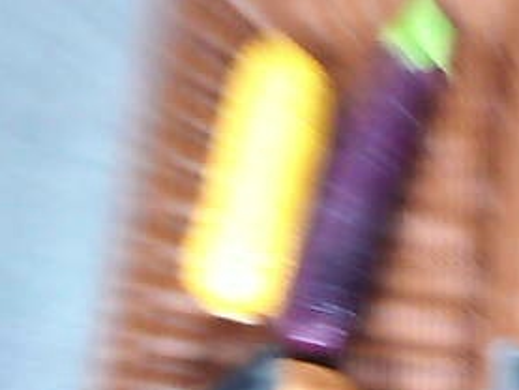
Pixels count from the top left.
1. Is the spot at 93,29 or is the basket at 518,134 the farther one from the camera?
I think the spot at 93,29.
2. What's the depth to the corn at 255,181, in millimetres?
It's roughly 398 millimetres from the lens.
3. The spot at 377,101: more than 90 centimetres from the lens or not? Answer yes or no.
No.
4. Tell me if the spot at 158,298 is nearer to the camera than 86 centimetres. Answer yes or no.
Yes.
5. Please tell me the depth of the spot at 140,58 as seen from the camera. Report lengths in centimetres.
Depth: 50.4 centimetres.
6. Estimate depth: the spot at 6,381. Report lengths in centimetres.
Approximately 48.0 centimetres.
